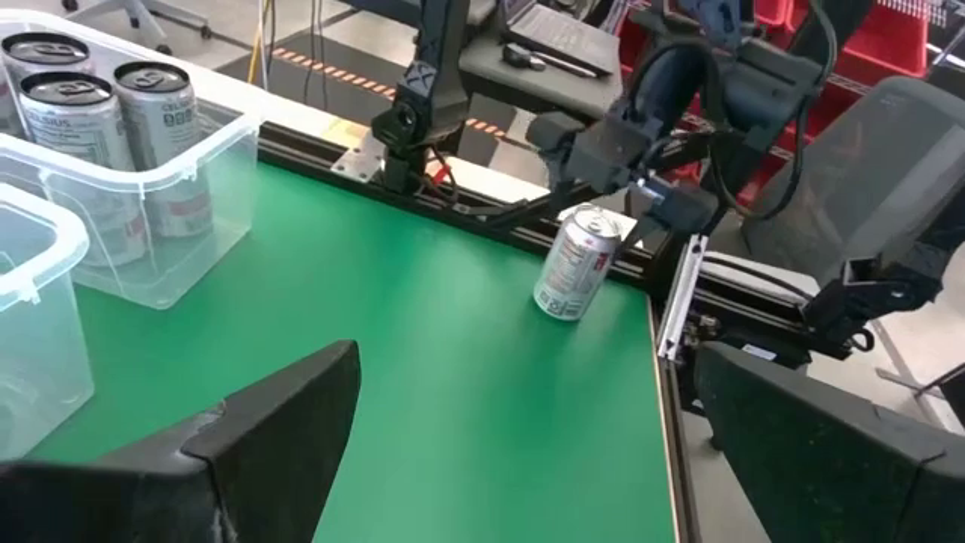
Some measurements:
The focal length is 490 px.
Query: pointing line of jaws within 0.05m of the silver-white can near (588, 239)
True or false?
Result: False.
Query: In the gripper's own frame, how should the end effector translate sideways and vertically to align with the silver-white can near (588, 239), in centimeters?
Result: right by 9.2, down by 7.8
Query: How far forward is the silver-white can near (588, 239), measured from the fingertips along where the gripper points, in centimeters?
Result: 38.4
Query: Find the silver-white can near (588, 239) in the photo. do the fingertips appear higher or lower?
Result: Lower.
